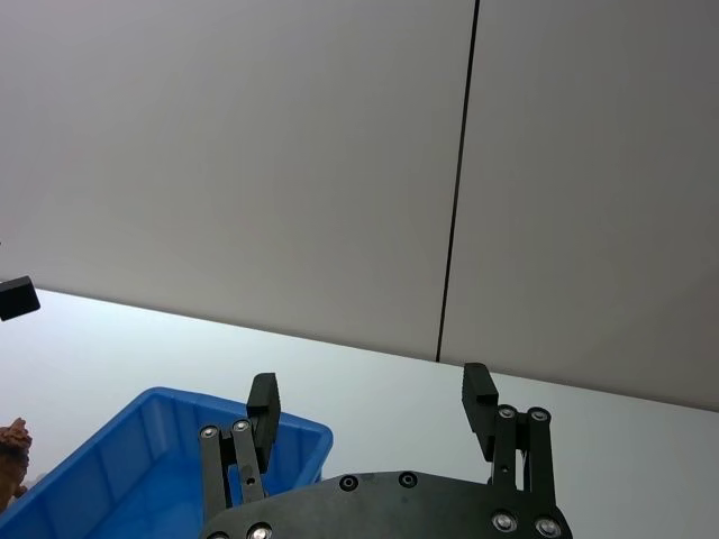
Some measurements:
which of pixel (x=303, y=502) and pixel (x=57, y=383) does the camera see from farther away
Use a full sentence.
In terms of distance to the camera, between pixel (x=303, y=502) and pixel (x=57, y=383) the larger belongs to pixel (x=57, y=383).
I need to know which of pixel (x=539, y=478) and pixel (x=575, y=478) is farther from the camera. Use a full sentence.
In terms of distance to the camera, between pixel (x=539, y=478) and pixel (x=575, y=478) the larger belongs to pixel (x=575, y=478).
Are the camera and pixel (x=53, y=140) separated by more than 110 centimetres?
no
